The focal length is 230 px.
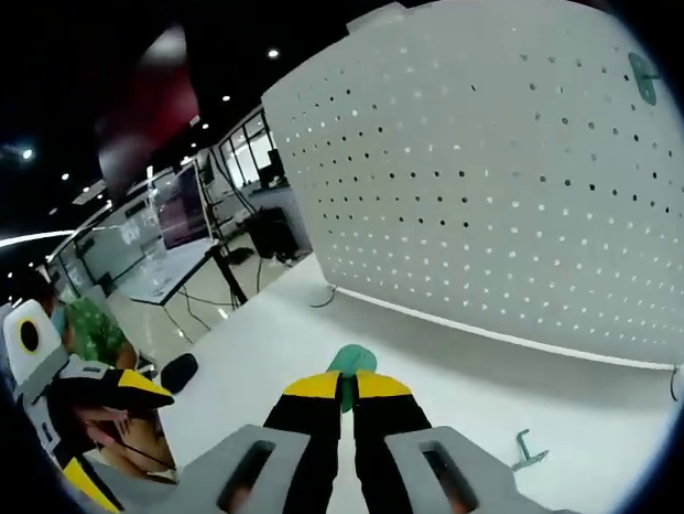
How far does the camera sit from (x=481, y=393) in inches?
7.48

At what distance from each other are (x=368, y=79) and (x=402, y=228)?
17.3 centimetres

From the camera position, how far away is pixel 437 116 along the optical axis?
16.7 centimetres

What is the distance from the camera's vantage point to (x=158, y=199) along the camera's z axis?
642mm

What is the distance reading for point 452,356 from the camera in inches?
9.74

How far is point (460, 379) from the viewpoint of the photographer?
0.215 meters

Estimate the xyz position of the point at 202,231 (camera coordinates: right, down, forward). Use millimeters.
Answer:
(-405, -77, 585)

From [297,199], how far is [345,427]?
1.100ft

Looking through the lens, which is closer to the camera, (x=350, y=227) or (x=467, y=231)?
(x=467, y=231)

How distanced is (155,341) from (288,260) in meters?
1.838

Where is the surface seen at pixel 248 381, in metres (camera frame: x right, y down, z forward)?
(-0.144, 0.188, 0.298)

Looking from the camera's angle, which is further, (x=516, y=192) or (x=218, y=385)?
(x=218, y=385)

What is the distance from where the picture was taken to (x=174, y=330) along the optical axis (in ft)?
6.311

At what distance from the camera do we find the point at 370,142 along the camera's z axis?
0.228 meters

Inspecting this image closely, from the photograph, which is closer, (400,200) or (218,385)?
(400,200)

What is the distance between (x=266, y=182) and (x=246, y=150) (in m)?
3.177

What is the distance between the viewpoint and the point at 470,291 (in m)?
0.242
